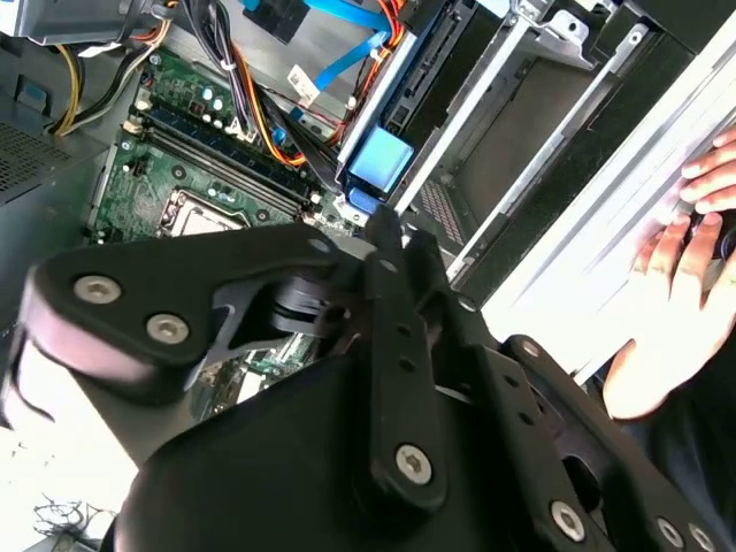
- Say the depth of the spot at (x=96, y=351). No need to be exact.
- 66 millimeters.
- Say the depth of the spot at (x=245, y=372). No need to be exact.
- 471 millimeters.
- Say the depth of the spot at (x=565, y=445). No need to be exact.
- 104 millimeters.
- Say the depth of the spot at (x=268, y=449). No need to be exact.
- 66 millimeters.
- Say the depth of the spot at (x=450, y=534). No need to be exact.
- 65 millimeters.
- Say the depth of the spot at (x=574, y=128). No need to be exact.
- 204 millimeters.
